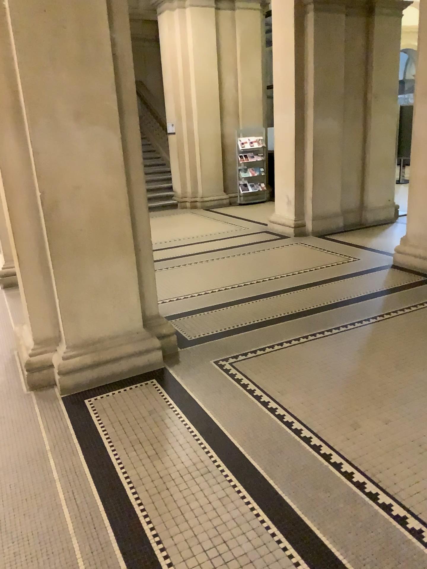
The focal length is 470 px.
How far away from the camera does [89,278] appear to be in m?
3.09

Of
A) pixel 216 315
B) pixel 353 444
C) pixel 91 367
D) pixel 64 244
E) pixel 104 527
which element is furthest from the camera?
pixel 216 315

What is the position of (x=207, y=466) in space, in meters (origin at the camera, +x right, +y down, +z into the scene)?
(-0.03, 0.93, 2.33)

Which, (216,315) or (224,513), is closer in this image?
(224,513)

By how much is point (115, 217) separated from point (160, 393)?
117 cm

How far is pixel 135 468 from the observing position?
7.65 ft

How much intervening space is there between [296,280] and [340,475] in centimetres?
293

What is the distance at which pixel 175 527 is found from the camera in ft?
6.49

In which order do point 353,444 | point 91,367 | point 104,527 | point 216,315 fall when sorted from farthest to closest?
point 216,315 → point 91,367 → point 353,444 → point 104,527

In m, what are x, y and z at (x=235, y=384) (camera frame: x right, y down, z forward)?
(0.15, 0.69, 3.07)

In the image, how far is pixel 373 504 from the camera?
2025 millimetres

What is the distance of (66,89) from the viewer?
2.75 m

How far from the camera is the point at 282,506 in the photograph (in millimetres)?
2043

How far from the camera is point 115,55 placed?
2957 millimetres

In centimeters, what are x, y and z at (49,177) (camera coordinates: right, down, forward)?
(-98, -60, 282)

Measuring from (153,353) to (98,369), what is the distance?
391 mm

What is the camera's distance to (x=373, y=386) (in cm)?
293

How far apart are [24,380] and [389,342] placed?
2629mm

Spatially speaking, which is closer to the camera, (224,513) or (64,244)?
(224,513)

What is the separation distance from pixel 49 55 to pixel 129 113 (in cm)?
56

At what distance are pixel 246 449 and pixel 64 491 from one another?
91 cm

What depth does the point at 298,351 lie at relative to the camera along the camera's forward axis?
3480 mm

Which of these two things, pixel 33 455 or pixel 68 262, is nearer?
pixel 33 455
